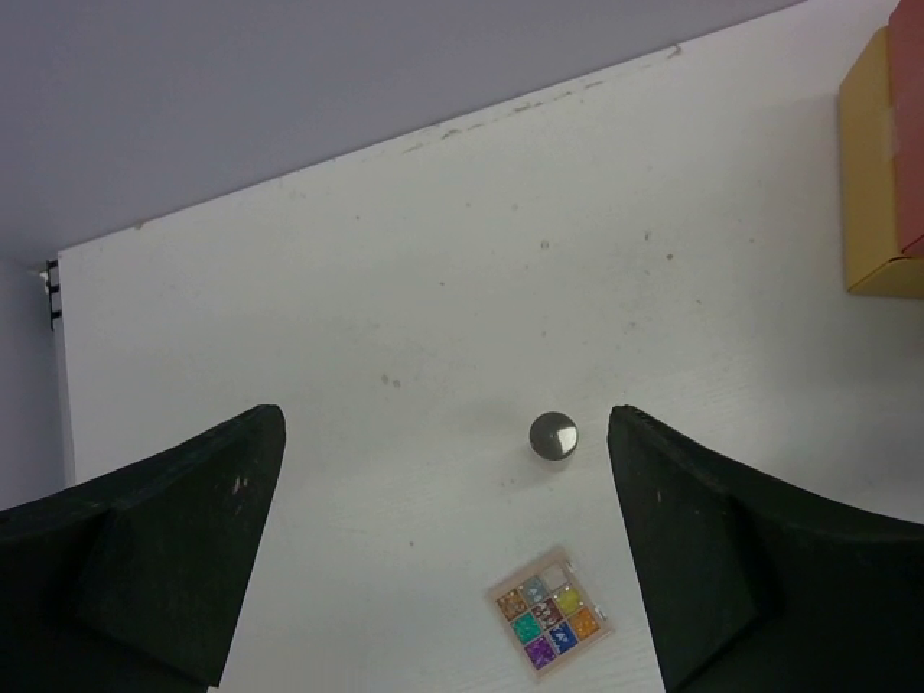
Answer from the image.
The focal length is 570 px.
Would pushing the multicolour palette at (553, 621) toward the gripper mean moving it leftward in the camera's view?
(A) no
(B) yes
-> B
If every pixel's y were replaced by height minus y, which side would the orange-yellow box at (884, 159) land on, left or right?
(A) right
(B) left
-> A
